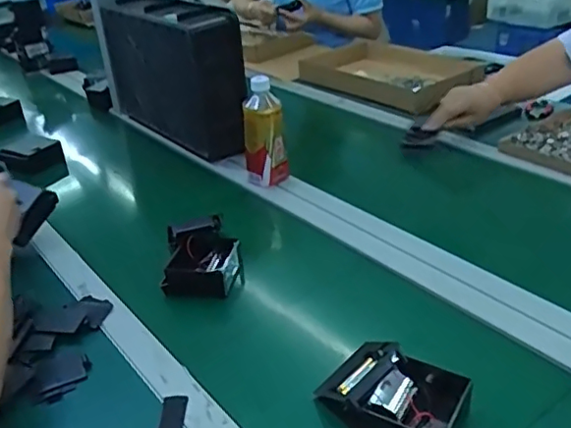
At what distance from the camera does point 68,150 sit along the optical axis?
66.91 inches

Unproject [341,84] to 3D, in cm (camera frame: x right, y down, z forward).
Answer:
(15.0, -34.5, 157.4)

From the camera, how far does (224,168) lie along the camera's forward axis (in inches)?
44.41

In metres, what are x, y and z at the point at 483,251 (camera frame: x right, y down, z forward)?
(0.570, 0.109, 1.700)

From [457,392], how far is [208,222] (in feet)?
1.401

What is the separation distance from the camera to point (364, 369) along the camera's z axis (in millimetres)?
583

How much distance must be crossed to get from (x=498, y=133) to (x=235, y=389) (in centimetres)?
72.5

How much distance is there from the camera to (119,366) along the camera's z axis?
2.174 feet

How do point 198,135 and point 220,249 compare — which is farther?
point 198,135

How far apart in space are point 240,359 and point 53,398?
0.331 metres

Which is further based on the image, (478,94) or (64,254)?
(478,94)

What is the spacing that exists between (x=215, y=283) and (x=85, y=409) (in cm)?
22.9

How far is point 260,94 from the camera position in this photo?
39.65 inches

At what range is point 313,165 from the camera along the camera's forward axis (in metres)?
2.014

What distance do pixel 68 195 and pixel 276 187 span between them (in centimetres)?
99.6

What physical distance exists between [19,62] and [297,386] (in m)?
2.003

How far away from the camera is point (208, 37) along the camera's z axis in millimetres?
1068

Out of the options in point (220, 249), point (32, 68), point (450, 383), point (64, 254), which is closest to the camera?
point (450, 383)

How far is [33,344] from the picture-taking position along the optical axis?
2.282ft

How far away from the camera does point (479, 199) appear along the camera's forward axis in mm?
1580

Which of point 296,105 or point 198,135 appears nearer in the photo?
point 198,135

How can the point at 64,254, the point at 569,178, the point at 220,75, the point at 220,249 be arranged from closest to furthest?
the point at 220,249, the point at 64,254, the point at 569,178, the point at 220,75

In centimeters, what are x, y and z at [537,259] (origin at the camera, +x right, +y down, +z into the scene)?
(65.4, 11.9, 153.2)
